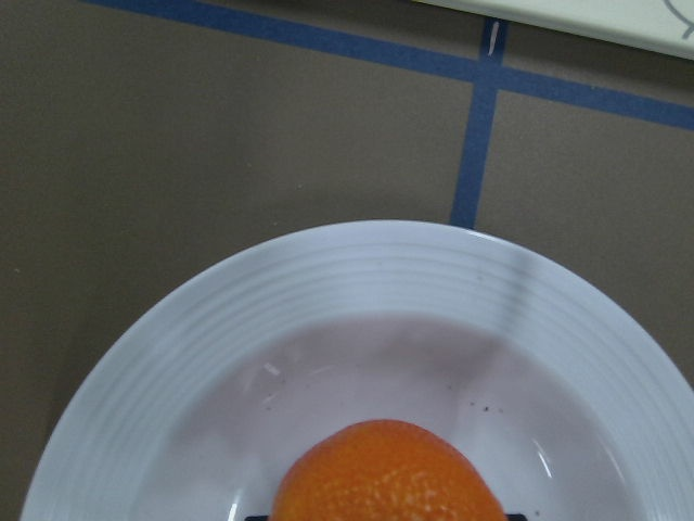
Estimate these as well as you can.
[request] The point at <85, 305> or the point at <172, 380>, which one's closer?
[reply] point at <172, 380>
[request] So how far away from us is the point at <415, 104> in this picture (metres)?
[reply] 0.205
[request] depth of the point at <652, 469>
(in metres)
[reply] 0.157
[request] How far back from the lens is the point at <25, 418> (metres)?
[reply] 0.183
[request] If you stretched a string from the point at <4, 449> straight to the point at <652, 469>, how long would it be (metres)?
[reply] 0.221
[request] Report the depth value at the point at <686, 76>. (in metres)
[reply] 0.208
